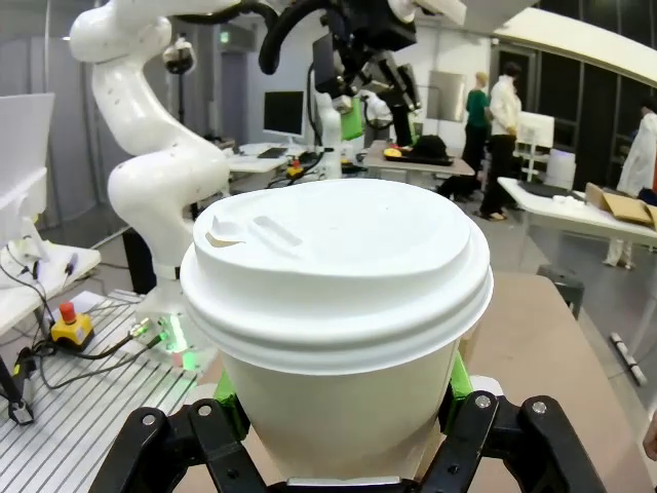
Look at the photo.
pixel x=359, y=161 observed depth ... 255.1 cm
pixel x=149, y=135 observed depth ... 59.5 cm
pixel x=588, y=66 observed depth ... 482.5 cm
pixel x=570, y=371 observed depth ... 47.4 cm
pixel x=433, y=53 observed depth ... 545.0 cm
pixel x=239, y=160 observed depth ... 228.4 cm
